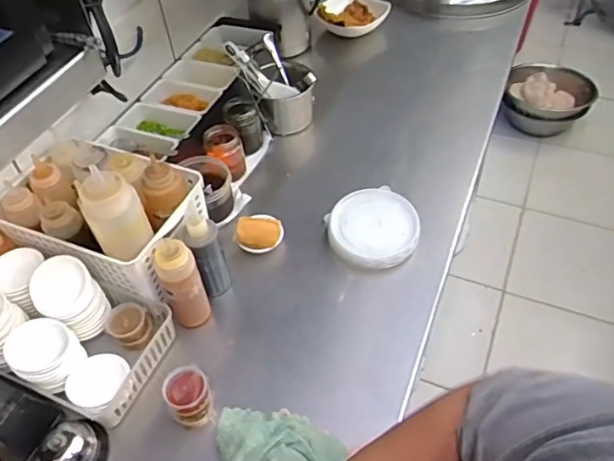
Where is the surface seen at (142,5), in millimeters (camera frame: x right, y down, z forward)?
(-282, -386, 927)

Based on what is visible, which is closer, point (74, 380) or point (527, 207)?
point (74, 380)

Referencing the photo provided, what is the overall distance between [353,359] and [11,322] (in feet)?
1.446

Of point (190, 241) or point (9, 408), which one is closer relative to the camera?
point (9, 408)

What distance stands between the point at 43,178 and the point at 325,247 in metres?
0.427

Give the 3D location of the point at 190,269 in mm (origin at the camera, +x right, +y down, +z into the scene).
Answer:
(-148, 49, 687)

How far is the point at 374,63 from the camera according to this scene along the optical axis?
1.215 metres

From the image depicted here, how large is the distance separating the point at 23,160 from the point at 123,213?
246 mm

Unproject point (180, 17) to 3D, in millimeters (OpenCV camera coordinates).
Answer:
(-272, -459, 1165)

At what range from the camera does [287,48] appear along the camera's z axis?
1.210 m

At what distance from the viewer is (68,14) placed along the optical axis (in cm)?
54.9

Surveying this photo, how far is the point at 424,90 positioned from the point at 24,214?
813 mm

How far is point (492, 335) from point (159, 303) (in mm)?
1215

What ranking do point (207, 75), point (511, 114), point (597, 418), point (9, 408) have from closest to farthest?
point (597, 418) → point (9, 408) → point (207, 75) → point (511, 114)

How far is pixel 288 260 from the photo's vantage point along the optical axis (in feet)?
2.761

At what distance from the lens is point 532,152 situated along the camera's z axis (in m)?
2.092

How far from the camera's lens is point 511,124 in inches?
84.80

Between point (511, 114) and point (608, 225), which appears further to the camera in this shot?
point (511, 114)

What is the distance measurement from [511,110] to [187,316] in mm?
1815

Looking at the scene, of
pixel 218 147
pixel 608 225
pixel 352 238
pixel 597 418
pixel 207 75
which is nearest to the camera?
pixel 597 418

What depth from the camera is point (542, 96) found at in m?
2.172

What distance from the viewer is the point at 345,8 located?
128.6 centimetres

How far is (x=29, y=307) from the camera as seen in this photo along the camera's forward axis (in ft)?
2.334
